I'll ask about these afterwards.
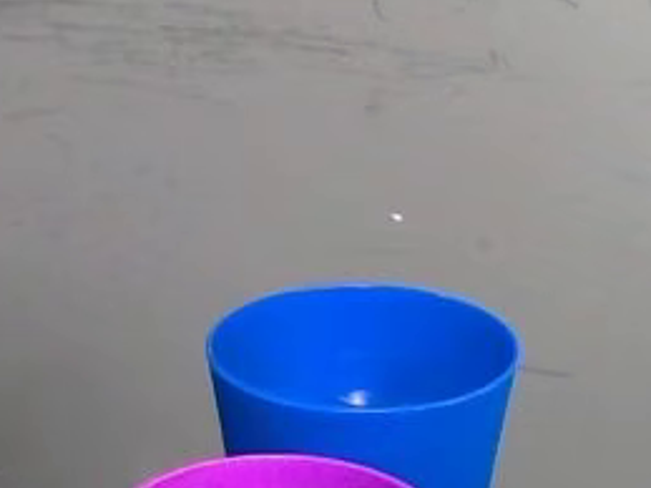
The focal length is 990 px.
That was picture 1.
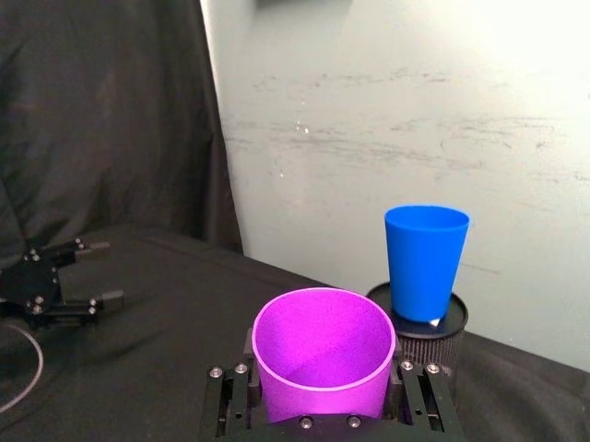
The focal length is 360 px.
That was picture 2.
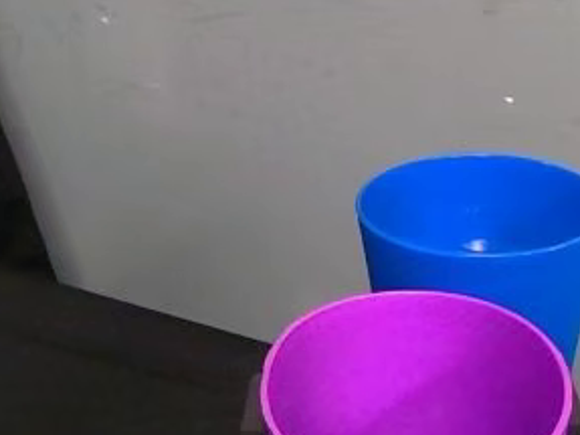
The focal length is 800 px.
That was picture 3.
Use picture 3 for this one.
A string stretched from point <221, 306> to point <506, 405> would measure 75.1 centimetres.
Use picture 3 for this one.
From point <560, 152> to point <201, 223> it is 39.5 centimetres.
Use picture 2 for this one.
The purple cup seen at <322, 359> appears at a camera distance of 16.7 centimetres.
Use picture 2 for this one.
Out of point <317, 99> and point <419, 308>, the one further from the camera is point <317, 99>.
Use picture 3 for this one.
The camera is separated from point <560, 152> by 58.2 centimetres.
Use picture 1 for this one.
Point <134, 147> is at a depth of 66.1 centimetres.
